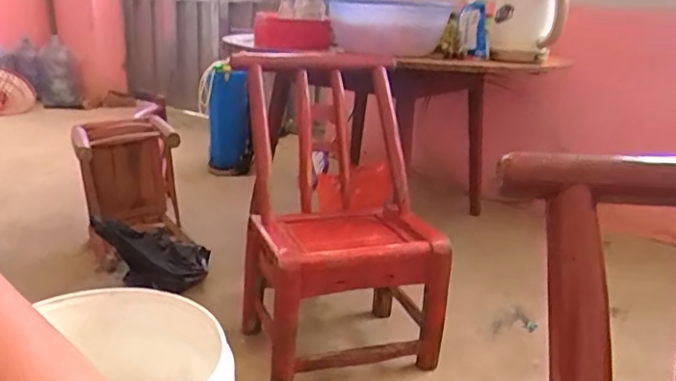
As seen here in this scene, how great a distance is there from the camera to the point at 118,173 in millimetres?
1860

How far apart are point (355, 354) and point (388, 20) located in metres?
0.799

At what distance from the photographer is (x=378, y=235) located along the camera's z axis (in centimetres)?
124.2

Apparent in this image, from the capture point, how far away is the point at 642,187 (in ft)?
1.370

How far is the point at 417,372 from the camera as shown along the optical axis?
1.250 meters

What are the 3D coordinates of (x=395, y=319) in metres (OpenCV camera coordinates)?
(0.144, 0.326, 1.428)

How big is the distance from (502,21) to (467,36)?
115mm

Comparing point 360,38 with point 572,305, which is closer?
point 572,305

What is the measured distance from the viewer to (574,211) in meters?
0.423

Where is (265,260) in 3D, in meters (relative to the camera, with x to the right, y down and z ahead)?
(-0.154, 0.149, 1.186)

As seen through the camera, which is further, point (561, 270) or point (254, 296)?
point (254, 296)

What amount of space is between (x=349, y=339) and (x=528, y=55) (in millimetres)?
887

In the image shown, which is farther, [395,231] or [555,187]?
[395,231]

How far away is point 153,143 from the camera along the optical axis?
6.108ft

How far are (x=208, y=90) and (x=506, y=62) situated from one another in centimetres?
140.8

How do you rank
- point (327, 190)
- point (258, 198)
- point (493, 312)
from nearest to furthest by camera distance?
point (258, 198) < point (493, 312) < point (327, 190)

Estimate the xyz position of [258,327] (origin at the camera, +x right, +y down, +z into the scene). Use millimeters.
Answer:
(-191, 328, 1339)

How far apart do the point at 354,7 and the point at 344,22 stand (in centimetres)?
13.8

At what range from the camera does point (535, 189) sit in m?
0.432

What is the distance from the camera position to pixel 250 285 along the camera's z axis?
129.1cm

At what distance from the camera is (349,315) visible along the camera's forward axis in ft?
4.743

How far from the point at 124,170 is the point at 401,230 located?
1.061 m

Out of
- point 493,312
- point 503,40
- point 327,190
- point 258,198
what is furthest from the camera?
point 327,190
